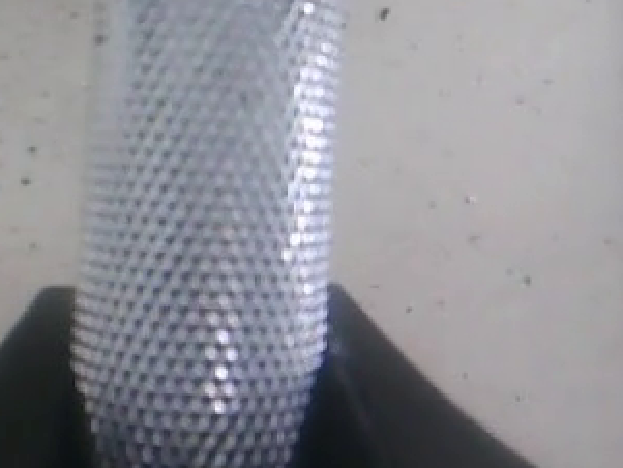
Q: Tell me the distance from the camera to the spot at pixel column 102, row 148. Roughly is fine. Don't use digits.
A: Ninety-three millimetres.
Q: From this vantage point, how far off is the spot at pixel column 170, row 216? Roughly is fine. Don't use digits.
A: Ninety millimetres.
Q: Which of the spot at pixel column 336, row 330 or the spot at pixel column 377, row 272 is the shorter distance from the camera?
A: The spot at pixel column 336, row 330.
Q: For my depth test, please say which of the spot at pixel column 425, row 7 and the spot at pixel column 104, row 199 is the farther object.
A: The spot at pixel column 425, row 7.
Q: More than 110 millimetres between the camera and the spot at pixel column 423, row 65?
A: Yes.
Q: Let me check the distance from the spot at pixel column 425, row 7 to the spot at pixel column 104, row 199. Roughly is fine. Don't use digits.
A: Eighty-four millimetres.
